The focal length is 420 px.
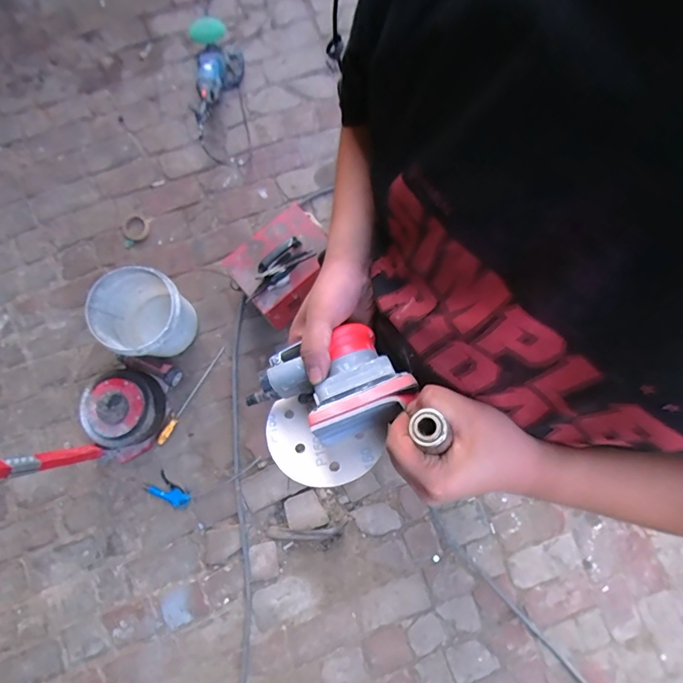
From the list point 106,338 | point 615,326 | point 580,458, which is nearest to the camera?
point 615,326

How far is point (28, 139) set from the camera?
5.199 ft

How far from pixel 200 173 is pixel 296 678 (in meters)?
1.73

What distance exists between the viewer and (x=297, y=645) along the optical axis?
4.347 feet

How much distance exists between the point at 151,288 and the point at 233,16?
3.683 feet

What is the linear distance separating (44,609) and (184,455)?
630 millimetres

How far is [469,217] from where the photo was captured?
258 mm

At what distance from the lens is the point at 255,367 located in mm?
1477

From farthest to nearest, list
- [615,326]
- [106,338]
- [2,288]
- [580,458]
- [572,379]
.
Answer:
[2,288] > [106,338] > [580,458] > [572,379] > [615,326]

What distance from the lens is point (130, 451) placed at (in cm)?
138.8

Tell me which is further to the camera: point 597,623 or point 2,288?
point 2,288

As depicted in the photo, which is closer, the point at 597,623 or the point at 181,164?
the point at 597,623

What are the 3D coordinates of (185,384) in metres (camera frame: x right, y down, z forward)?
(-0.530, 0.145, 1.429)

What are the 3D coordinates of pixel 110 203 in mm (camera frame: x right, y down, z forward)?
(-843, -503, 1533)

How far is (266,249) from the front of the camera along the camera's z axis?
4.108ft

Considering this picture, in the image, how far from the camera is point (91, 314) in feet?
4.12

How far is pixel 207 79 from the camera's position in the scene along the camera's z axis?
151.9 cm

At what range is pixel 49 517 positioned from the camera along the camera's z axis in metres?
1.38

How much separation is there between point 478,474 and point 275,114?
64.95 inches

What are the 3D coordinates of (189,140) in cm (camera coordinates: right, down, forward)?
(-57.7, -76.3, 159.8)

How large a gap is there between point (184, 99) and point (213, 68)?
0.18 meters

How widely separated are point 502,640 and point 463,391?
4.636 feet

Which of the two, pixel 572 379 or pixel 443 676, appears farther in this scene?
pixel 443 676
